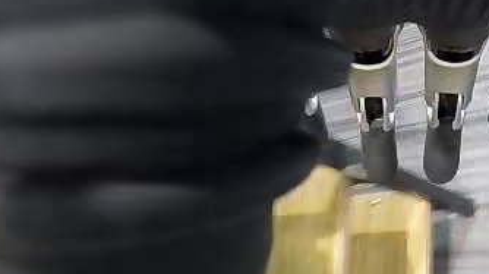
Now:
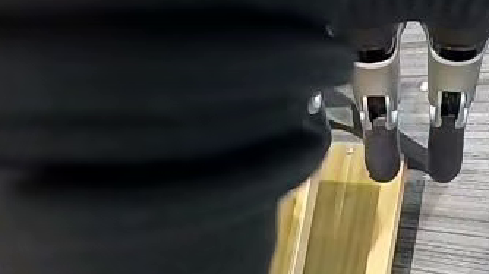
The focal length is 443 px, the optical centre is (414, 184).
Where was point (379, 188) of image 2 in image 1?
[407, 232]
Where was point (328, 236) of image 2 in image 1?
out of view
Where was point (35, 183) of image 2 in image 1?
on the gripper
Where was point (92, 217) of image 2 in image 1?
on the gripper
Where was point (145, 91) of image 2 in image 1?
on the gripper
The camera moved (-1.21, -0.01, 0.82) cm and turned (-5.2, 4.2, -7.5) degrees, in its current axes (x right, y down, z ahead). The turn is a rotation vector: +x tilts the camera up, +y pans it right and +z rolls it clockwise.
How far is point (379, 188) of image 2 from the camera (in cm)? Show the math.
Same point in image 1: (407, 232)
Lens distortion: small
Without the rotation = (407, 232) rotated by (5.2, -4.2, 7.5) degrees = (371, 188)
Parallax in x = 371 − 379 = -8 px, too small to triangulate
Depth by eye ≈ 56.8 cm
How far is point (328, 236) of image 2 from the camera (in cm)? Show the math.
Same point in image 1: out of view, so can't triangulate
Depth by eye ≈ 58.2 cm
